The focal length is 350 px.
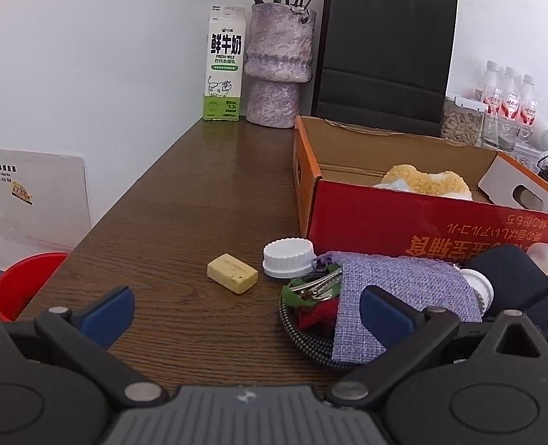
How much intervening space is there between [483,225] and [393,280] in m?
0.14

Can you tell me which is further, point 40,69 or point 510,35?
point 40,69

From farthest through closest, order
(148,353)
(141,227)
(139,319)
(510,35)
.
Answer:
(510,35), (141,227), (139,319), (148,353)

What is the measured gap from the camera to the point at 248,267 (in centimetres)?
25.6

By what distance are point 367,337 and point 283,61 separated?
1.826ft

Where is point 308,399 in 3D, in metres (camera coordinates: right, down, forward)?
(0.007, 0.033, 0.059)

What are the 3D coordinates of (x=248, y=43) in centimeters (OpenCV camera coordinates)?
(-4.5, -34.4, 61.9)

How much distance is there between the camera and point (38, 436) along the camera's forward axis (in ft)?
0.13

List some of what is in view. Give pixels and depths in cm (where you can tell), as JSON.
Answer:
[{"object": "coiled cable", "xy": [298, 339]}, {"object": "yellow eraser block", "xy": [233, 273], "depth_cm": 24.8}, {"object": "white jar lid", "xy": [289, 259], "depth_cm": 25.6}, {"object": "hair clip", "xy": [319, 287], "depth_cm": 21.6}, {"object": "black paper bag", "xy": [386, 60], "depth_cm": 60.0}, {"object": "purple woven cloth", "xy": [402, 297]}]

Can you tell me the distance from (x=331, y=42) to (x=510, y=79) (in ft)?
1.53

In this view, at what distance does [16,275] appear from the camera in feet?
2.72

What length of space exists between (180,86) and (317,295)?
686 mm

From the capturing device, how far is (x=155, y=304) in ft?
0.74

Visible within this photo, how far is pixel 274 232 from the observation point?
331mm

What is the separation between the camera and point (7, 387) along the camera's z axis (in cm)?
4.8

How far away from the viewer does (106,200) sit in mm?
900

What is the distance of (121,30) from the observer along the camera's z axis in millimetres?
683

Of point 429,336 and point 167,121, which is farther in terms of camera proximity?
point 167,121
